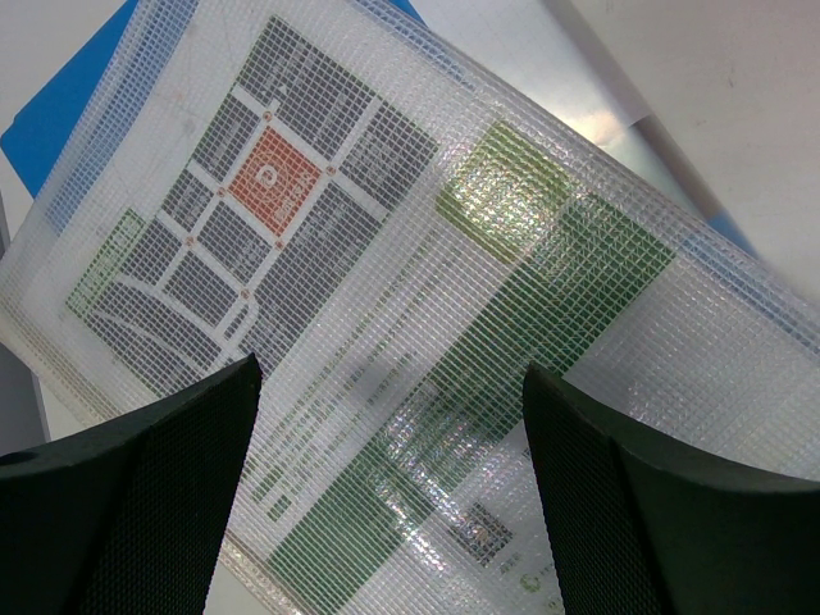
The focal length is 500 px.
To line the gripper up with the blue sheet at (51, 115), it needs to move 17.0 centimeters to the left.
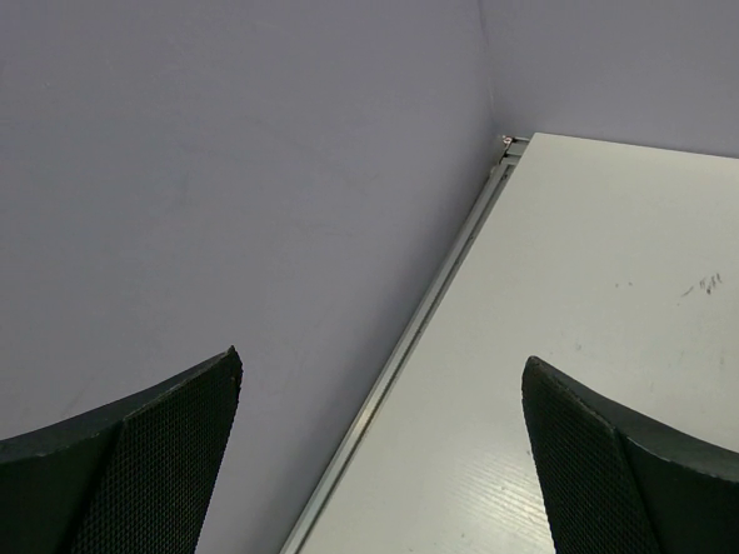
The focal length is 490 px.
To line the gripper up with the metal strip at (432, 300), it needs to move 4.1 centimeters to the right.
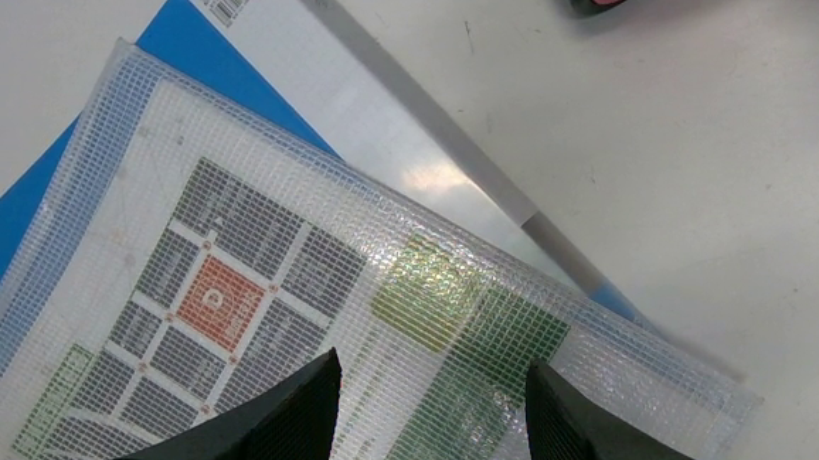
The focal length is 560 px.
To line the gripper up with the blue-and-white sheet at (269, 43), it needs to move 7.6 centimeters to the left.
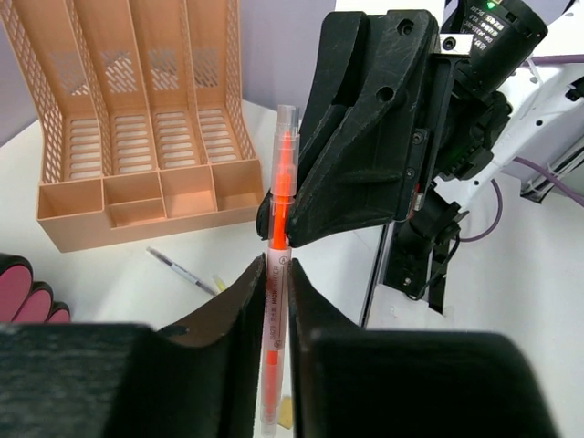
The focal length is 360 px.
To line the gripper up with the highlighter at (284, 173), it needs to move 0.3 centimeters to the right.
